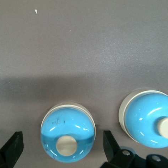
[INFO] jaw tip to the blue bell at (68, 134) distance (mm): 43
